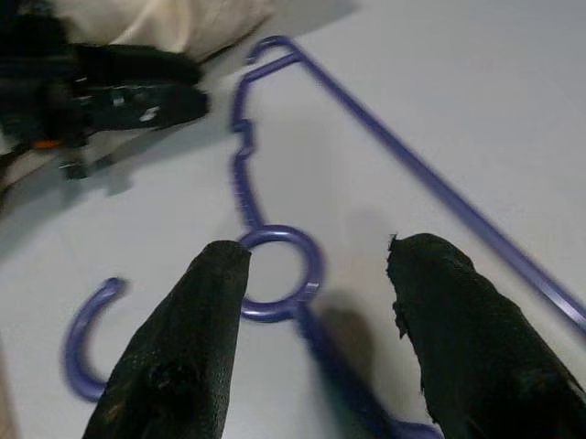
Q1. Q: distance between the surface at (x=228, y=37) and the surface at (x=75, y=114)?
A1. 136 millimetres.

Q2. Q: distance between the surface at (x=173, y=246) and the surface at (x=53, y=358)?
A2. 67 millimetres.

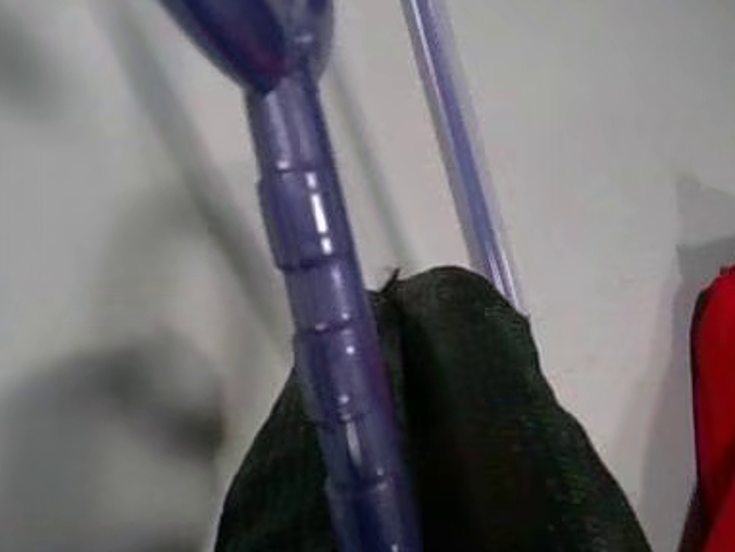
Q3. Q: distance between the surface at (x=658, y=324) and the surface at (x=106, y=62)?
A3. 171 millimetres.

Q4. Q: distance between the surface at (x=399, y=308) and the surface at (x=97, y=376)?
A4. 45 millimetres.

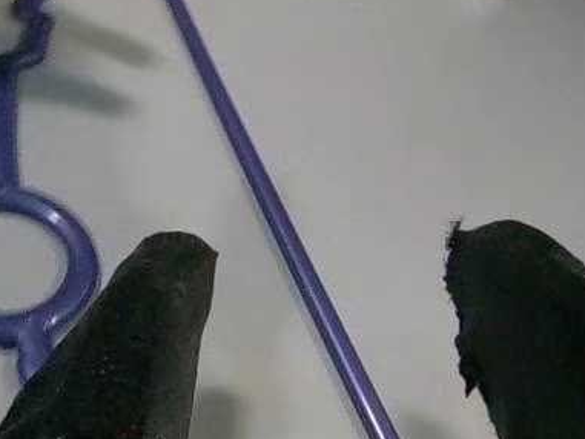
Q5. Q: distance between the surface at (x=516, y=332) and the surface at (x=300, y=335)?
A5. 97 millimetres.

Q6. Q: distance between the surface at (x=243, y=149) and the surface at (x=390, y=145)?
A6. 77 millimetres.

